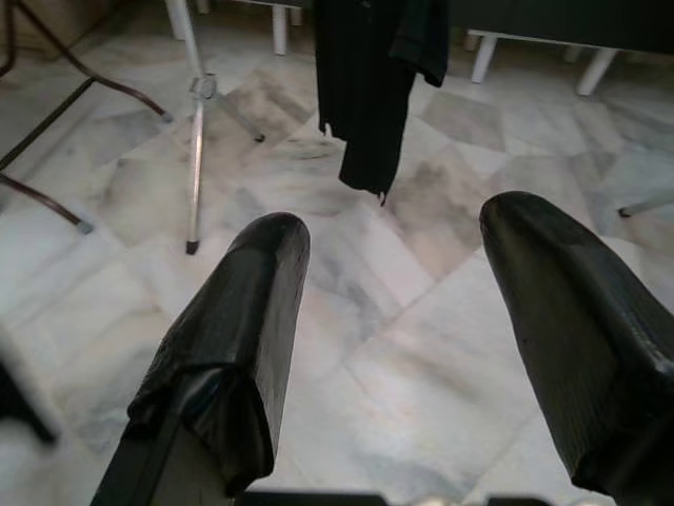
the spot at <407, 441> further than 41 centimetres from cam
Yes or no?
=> Yes
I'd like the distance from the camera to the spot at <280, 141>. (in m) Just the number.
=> 1.220
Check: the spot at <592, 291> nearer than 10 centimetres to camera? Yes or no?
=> Yes
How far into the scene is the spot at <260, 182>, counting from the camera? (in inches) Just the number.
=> 44.1
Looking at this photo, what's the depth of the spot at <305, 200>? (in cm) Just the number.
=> 109.2
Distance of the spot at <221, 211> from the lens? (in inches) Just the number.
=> 41.3
